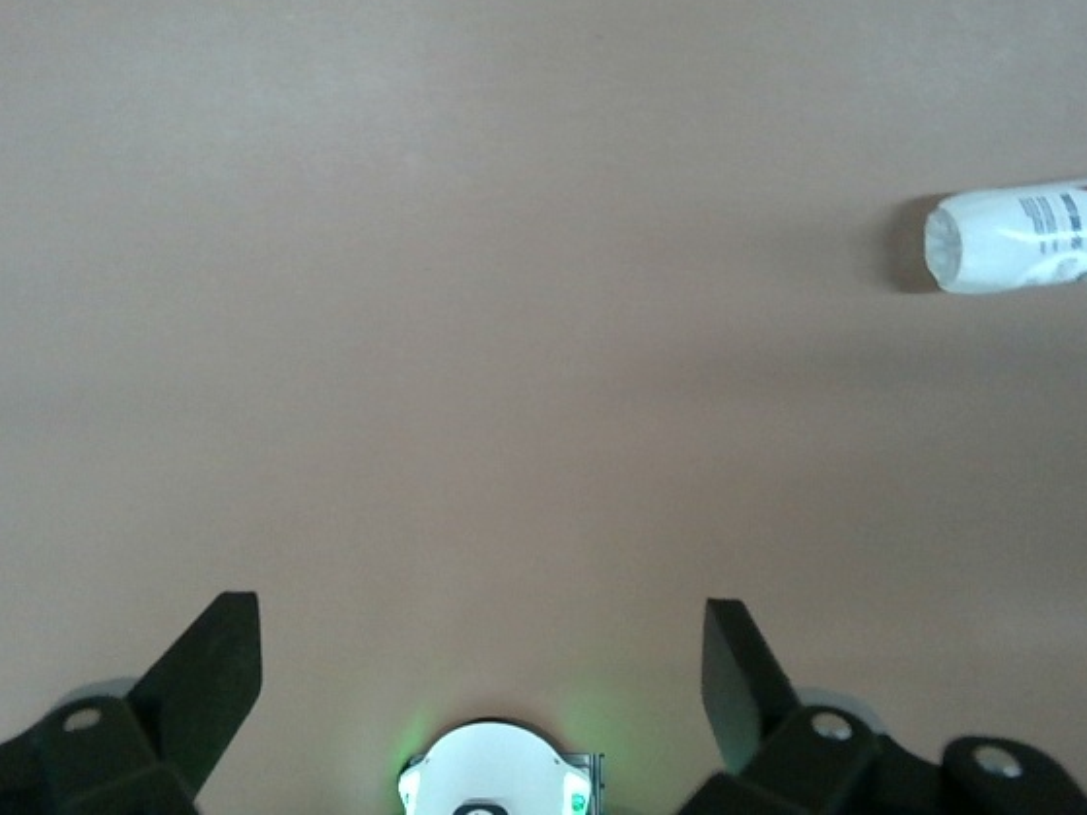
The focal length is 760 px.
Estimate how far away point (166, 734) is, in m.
0.115
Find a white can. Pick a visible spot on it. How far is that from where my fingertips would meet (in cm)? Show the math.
Where the fingertips would meet: at (483, 641), depth ≈ 16.4 cm
White can: at (1054, 232), depth ≈ 51.3 cm
Ahead = object depth - fingertip depth = 51.3 - 16.4 = 34.9 cm
Right of the fingertips ≈ 37.0 cm
Down from the fingertips ≈ -14.7 cm
Total distance = √(ahead² + right² + down²) = √(34.9² + 37.0² + (-14.7)²) = 52.9 cm
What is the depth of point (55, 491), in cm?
67.9
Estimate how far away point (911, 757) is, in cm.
10.8
